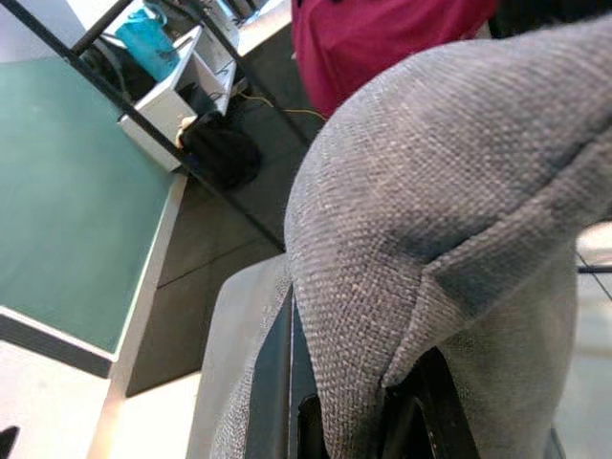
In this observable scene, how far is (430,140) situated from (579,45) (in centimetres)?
2.4

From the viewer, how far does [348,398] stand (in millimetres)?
61

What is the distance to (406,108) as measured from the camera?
0.062m

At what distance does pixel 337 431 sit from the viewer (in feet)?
0.204

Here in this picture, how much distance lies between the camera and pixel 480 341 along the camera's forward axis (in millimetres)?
94

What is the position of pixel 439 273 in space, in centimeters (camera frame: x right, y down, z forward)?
(2.0, 0.7, 5.9)

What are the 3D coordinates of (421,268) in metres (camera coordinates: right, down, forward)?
(0.017, 0.006, 0.059)

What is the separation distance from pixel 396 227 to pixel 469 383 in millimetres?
64

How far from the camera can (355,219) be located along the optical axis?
6.1 cm

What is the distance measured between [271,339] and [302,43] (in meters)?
1.363

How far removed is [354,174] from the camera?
0.063m

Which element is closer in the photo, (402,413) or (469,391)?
(402,413)

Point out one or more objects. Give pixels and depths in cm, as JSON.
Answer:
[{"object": "pillow", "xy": [449, 191], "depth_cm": 5.7}]

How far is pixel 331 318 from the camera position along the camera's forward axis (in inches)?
2.45

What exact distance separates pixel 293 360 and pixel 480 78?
54mm

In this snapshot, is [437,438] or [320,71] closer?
[437,438]

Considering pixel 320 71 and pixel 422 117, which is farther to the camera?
pixel 320 71

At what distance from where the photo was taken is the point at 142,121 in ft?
2.168
